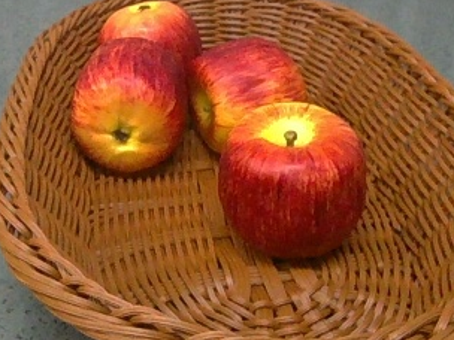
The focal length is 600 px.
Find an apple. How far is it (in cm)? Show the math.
Location: (293, 164)
Edges: (292, 102), (292, 257)
Apparent size = 257 − 102 = 155 px
Real size ≈ 7.0 cm
Distance from the camera = focal length × real size / apparent size = 600 × 7.0 / 155 = 27.1 cm
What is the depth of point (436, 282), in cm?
25.2
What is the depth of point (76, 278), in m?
0.194
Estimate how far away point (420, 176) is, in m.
0.305
